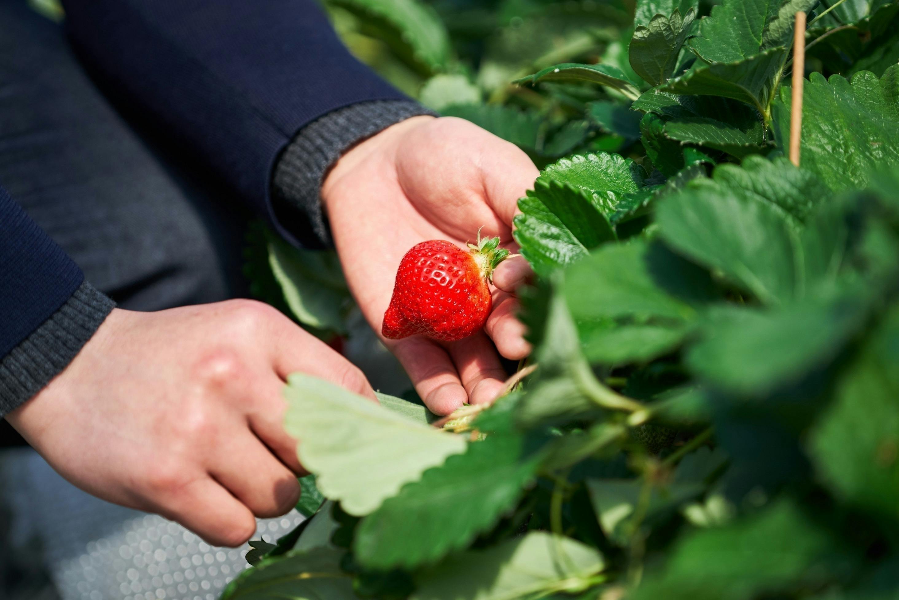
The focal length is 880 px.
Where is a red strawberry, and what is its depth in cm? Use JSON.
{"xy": [442, 290], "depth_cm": 35.4}
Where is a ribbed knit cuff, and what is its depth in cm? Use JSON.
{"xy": [322, 155], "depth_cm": 50.2}
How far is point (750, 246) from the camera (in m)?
0.221
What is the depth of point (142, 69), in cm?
55.2
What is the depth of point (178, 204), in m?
0.554
